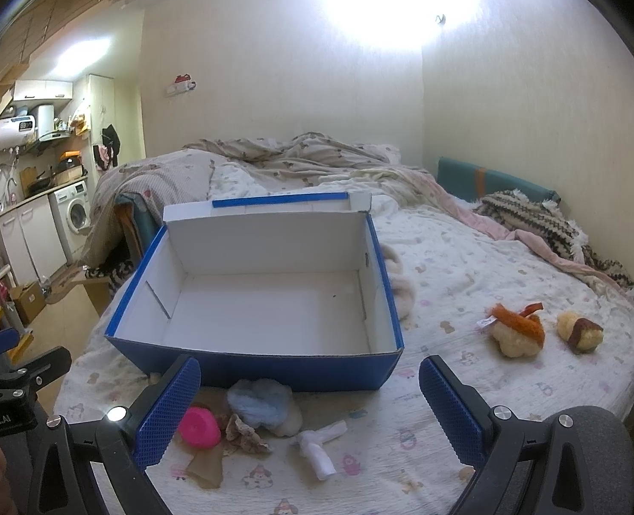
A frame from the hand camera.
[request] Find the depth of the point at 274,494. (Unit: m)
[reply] 0.170 m
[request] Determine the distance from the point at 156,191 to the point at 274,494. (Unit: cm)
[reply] 76.6 cm
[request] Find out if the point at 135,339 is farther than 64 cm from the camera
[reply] Nope
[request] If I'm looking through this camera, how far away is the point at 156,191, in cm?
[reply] 64.5 cm
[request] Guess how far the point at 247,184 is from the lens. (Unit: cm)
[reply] 115.6 cm
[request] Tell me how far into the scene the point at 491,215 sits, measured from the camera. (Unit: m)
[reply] 0.992 m
